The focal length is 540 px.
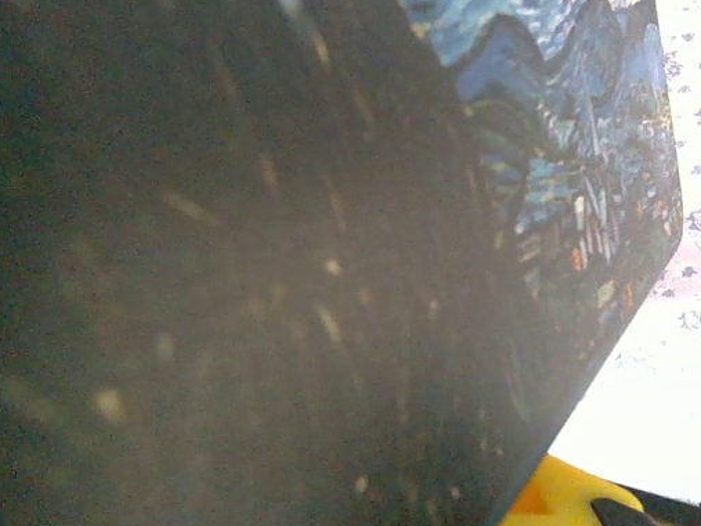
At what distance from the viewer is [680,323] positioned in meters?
0.61

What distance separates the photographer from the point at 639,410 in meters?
0.65

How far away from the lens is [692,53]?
0.57m

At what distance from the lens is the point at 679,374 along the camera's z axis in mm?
621

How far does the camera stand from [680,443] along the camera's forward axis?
63.2 cm

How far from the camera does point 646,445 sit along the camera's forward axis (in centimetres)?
64.8

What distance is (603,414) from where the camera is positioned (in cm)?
66.4
